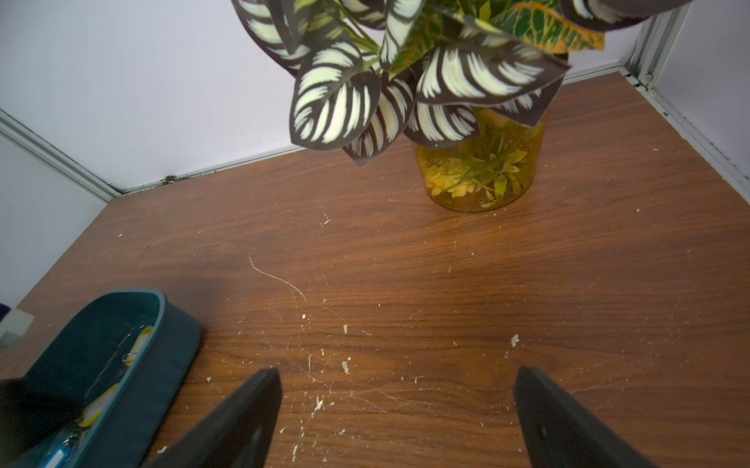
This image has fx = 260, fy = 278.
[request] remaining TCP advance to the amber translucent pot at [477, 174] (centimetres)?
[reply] 21.8 centimetres
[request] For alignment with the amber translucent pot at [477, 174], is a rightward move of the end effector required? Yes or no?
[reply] yes
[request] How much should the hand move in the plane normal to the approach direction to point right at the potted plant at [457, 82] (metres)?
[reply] right: 0.024 metres, up: 0.093 metres
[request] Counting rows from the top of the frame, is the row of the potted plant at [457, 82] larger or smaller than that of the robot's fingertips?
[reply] smaller
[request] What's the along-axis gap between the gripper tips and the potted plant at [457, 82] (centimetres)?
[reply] 6.8 centimetres
